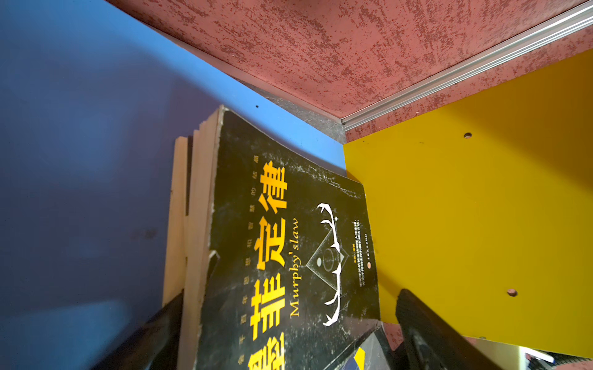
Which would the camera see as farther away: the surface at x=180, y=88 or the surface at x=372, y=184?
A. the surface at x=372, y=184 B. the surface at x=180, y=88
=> A. the surface at x=372, y=184
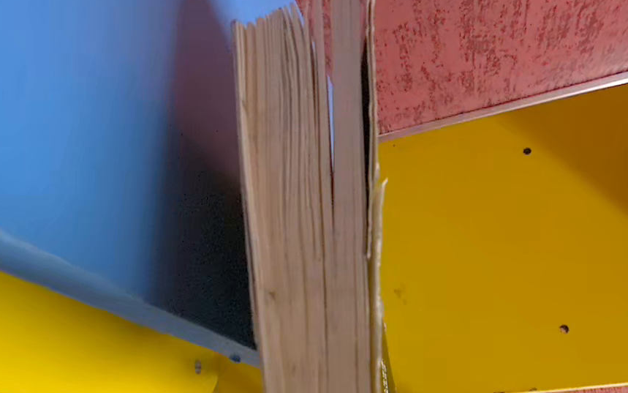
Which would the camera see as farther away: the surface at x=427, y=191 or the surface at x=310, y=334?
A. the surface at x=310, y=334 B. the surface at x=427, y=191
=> B. the surface at x=427, y=191
